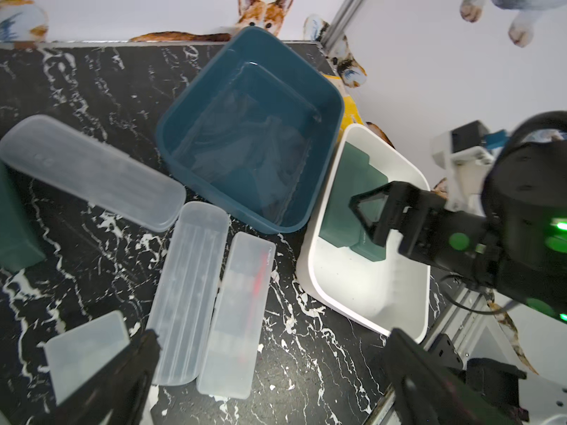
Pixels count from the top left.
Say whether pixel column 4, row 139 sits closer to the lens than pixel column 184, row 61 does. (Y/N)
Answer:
Y
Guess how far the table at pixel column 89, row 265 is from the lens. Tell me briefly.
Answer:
About 0.286 metres from the camera.
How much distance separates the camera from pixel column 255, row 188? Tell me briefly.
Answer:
0.418 metres from the camera.
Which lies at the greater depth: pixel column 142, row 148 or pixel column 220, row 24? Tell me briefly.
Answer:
Pixel column 220, row 24 is the farther one.
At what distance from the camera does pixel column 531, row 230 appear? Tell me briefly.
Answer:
Somewhere near 0.142 metres.
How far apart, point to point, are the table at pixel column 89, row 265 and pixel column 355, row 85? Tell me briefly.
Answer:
That's roughly 0.733 metres.
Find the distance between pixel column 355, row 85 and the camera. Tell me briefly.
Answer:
Somewhere near 0.696 metres.
